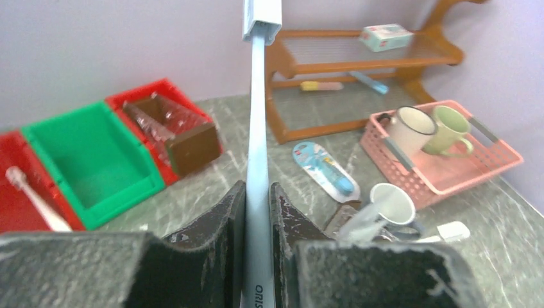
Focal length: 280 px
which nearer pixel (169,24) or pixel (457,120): Pixel (169,24)
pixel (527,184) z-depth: 668mm
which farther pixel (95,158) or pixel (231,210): Pixel (95,158)
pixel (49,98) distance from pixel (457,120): 846mm
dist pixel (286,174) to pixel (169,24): 346mm
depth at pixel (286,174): 543mm
